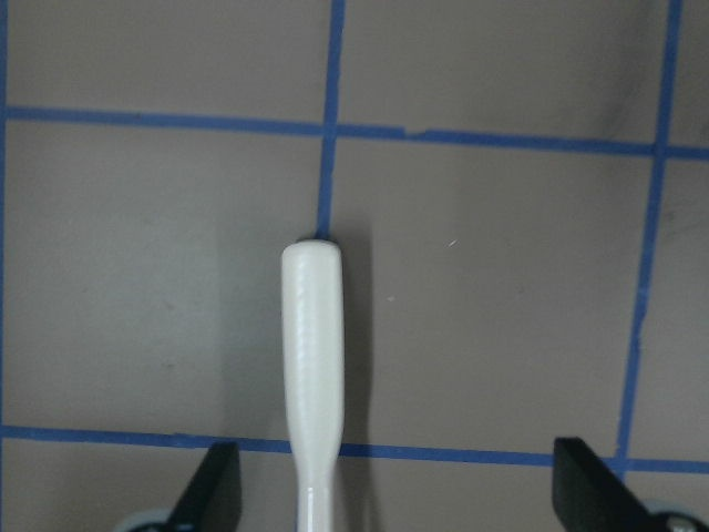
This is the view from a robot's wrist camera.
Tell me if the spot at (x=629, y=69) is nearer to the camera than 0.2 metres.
Nope.

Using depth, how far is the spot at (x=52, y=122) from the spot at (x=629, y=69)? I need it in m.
0.421

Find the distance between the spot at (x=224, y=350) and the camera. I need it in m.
0.386

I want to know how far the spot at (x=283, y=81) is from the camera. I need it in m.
0.368

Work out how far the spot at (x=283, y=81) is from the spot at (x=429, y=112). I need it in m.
0.108

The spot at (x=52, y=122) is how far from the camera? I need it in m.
0.369

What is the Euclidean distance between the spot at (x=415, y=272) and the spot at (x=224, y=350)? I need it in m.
0.156

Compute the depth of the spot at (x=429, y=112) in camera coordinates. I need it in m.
0.373

